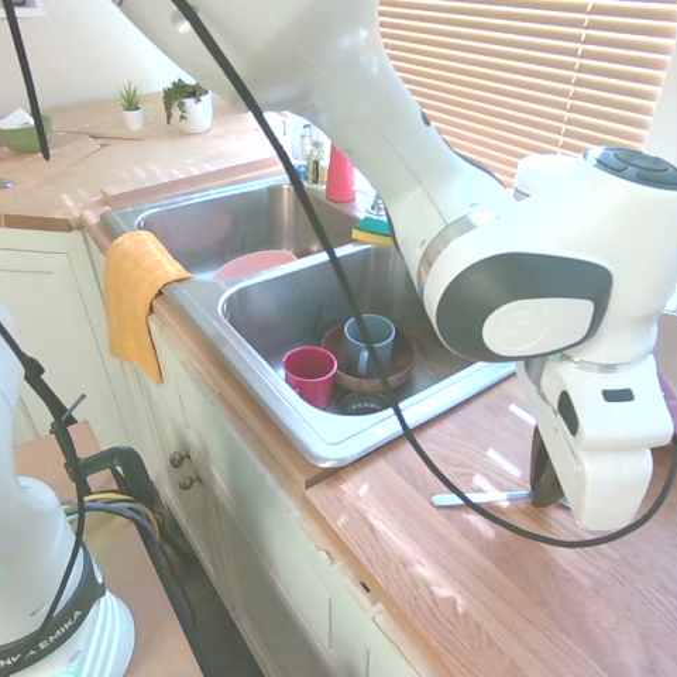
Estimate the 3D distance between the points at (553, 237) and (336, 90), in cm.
15.5
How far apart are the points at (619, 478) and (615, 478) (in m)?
0.003
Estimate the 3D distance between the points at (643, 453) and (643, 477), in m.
0.016
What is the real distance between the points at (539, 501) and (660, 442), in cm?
17.9
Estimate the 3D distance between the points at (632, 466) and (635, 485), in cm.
1.5
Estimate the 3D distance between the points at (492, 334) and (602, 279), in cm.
7.2
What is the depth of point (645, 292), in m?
0.351
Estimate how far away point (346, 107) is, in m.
0.357
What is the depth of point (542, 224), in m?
0.334
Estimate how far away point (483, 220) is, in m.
0.352
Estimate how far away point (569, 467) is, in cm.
43.4
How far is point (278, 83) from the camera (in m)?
0.254
